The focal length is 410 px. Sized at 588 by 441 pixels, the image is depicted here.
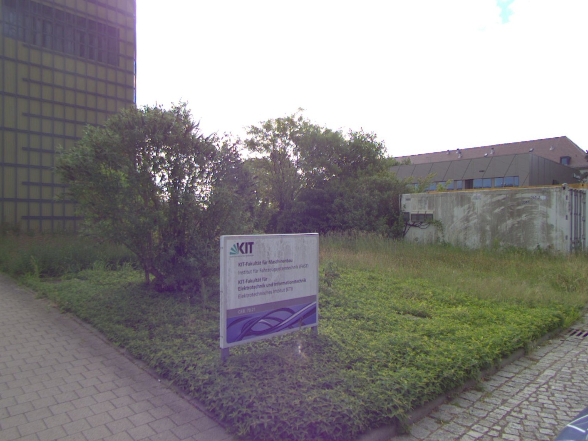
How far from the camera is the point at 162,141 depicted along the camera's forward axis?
5815mm

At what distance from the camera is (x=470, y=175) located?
2404 inches

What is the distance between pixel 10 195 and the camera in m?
13.4

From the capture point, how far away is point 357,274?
9496 millimetres

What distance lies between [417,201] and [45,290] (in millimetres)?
15225

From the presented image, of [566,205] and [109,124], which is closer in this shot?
[109,124]

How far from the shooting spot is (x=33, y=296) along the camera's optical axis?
20.1 feet

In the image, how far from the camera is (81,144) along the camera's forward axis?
537cm

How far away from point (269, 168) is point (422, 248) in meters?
10.2

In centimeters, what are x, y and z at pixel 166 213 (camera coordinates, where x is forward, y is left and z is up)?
(588, 187, 10)

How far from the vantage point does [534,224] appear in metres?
15.2

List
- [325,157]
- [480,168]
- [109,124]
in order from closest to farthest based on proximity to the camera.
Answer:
1. [109,124]
2. [325,157]
3. [480,168]

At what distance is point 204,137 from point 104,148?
1.99 meters

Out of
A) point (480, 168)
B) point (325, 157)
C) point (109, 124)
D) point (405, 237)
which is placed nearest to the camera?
point (109, 124)

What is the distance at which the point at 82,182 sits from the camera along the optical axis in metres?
5.15

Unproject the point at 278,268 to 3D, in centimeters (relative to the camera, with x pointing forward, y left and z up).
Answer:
(413, 16, -47)

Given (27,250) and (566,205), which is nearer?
(27,250)

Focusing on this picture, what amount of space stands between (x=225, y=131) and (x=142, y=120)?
1.95 metres

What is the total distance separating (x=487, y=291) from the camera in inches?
315

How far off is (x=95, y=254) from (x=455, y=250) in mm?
11833

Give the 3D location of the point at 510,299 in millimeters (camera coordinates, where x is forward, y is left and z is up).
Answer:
(7633, -3722, -1319)

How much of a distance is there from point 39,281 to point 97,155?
3097 millimetres

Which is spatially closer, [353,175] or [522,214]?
[522,214]
